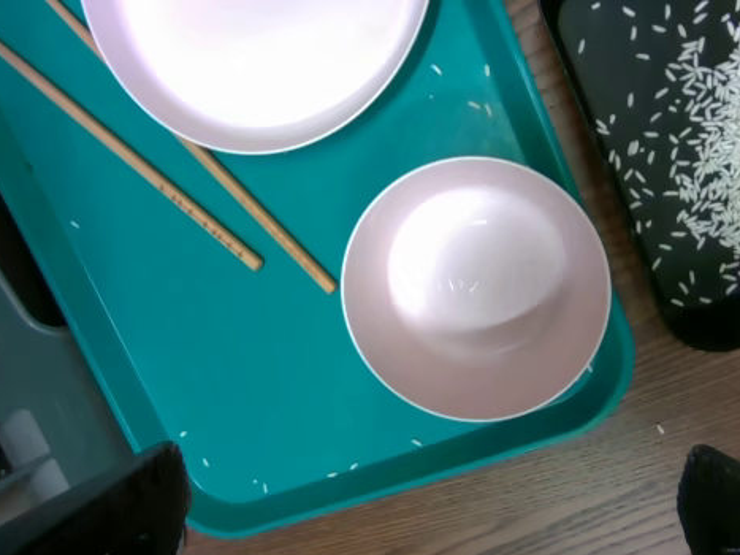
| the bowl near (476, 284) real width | 12 centimeters |
